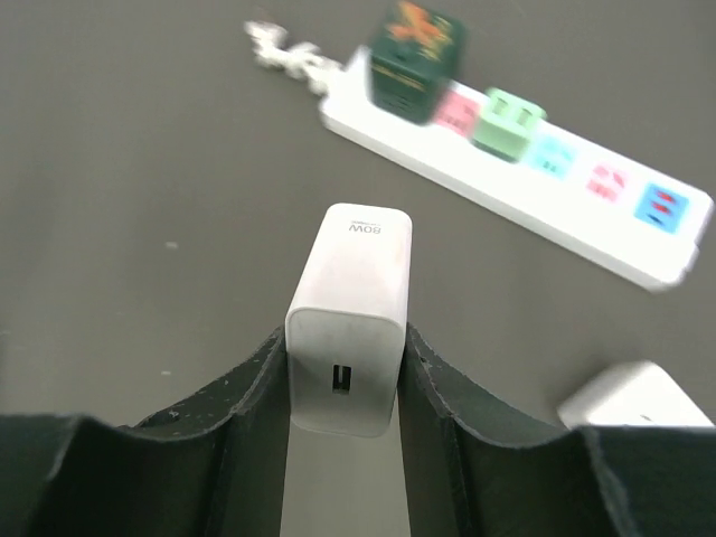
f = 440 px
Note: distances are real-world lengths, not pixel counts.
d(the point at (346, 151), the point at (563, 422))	274 mm
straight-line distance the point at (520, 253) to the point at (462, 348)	90 mm
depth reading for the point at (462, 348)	331 mm
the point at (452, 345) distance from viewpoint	332 mm
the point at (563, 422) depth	309 mm
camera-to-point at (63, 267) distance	375 mm
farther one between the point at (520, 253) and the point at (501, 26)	the point at (501, 26)
